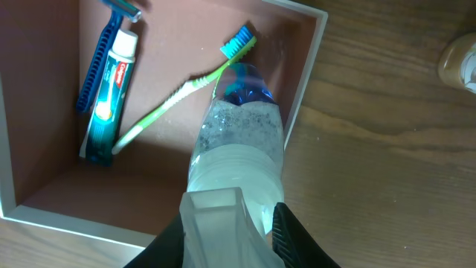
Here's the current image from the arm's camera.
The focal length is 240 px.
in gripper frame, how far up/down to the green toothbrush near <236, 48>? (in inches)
up 2.0
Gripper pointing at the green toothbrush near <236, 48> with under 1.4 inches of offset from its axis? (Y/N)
N.
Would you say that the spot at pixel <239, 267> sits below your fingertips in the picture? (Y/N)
Y.
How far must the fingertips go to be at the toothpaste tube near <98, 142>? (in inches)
8.1
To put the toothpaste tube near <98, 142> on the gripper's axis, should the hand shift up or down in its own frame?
down
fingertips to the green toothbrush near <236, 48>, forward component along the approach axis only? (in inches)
5.9
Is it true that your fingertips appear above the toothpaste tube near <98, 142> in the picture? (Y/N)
N.
